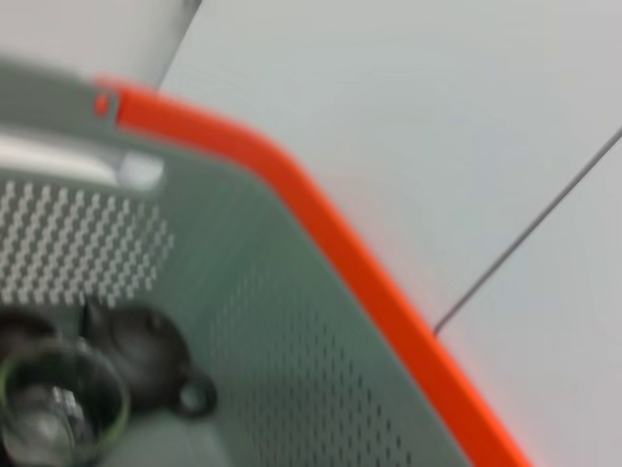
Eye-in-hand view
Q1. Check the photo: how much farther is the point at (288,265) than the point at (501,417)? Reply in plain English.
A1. The range offset of the point at (288,265) beyond the point at (501,417) is 0.085 m.

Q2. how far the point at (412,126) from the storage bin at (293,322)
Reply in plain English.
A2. The point at (412,126) and the storage bin at (293,322) are 0.154 m apart.

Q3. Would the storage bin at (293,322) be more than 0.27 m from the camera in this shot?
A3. Yes

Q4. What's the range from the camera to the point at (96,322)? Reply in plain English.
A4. Relative to the camera, the point at (96,322) sits at a depth of 0.401 m.

